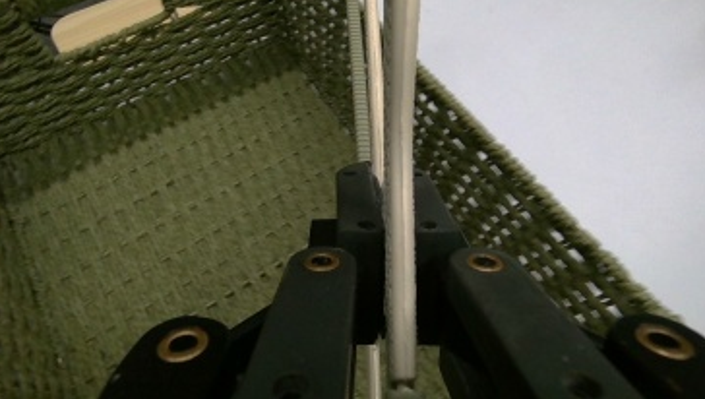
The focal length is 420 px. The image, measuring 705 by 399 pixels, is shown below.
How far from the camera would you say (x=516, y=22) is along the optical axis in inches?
16.31

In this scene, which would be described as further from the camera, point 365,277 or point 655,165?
point 655,165

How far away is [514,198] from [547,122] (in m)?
0.19

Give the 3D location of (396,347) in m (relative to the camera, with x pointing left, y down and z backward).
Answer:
(-0.008, 0.026, -0.073)

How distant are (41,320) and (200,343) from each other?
270 millimetres

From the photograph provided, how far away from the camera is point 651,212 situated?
0.33 meters

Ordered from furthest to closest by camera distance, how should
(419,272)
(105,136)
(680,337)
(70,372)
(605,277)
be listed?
(105,136) > (70,372) > (605,277) > (419,272) > (680,337)

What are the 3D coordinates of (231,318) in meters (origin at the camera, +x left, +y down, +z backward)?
(0.078, 0.077, -0.271)

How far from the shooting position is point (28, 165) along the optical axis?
312 mm

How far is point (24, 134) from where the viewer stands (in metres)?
0.31

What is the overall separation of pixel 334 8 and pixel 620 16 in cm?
33.3

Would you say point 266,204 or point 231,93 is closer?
point 266,204

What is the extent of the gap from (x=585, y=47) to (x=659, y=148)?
12.0cm

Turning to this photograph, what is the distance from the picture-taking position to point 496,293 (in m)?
0.07

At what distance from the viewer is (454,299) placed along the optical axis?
2.98 inches

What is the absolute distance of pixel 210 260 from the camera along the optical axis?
0.29m

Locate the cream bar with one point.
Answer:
(399, 142)

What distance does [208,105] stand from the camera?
344 mm
